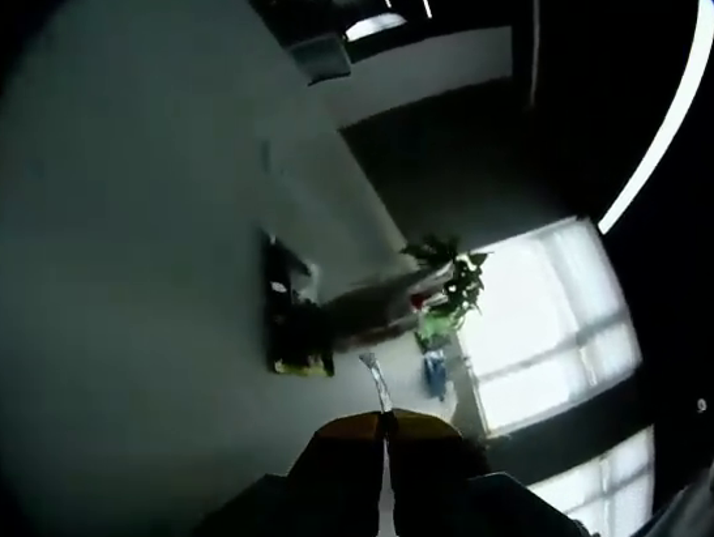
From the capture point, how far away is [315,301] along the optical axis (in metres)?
0.362

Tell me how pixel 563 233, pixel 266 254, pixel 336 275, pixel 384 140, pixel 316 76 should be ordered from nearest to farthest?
pixel 266 254
pixel 336 275
pixel 316 76
pixel 563 233
pixel 384 140

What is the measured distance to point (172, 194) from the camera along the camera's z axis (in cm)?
18.6

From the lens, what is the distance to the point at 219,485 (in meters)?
0.124

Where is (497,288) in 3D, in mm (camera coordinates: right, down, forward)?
(1321, 173, 2365)

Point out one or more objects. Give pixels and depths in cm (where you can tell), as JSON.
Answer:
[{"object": "potted green plant", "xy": [448, 292]}, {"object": "green pouch", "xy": [298, 344], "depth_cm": 28.8}, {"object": "clear sachet", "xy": [376, 382]}]

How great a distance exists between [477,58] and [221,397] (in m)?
3.174

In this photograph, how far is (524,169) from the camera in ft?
8.371

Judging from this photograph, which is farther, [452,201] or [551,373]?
[452,201]

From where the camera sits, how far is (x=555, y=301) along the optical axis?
6.931ft

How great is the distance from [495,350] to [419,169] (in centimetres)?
207.9

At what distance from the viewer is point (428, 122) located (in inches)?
111.15

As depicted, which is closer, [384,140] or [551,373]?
[551,373]

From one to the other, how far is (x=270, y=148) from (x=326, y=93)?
2.440 meters

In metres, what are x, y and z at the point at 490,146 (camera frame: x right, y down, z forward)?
(1.513, -1.452, 2.752)

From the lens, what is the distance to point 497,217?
251.5cm

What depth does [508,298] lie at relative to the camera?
2297mm

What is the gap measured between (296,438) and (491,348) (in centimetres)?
243.4
